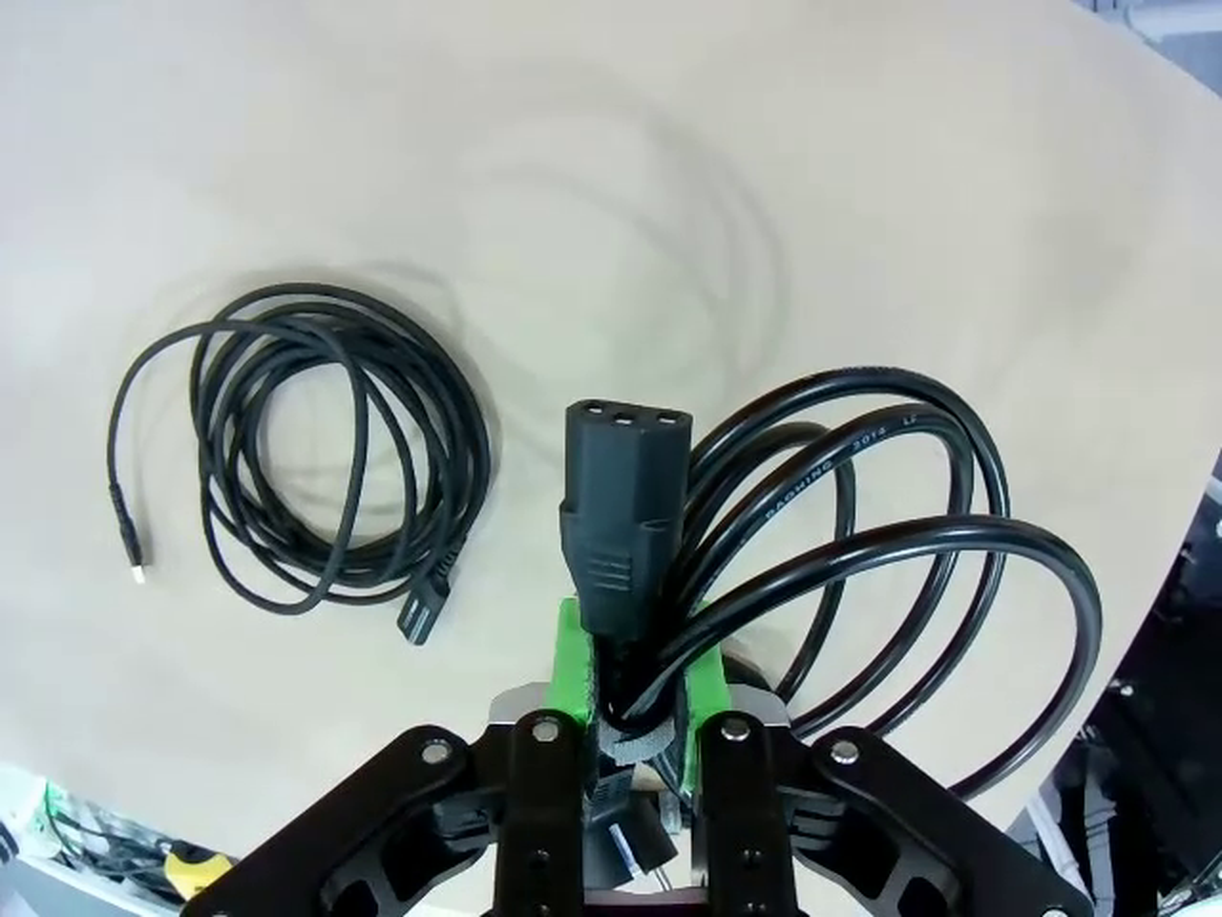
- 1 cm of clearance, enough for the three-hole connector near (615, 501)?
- No
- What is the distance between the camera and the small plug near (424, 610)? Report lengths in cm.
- Around 29.1 cm
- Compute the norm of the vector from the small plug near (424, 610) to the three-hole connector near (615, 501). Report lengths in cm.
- Around 19.8 cm
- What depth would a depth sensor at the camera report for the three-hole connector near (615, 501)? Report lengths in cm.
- Around 11.9 cm
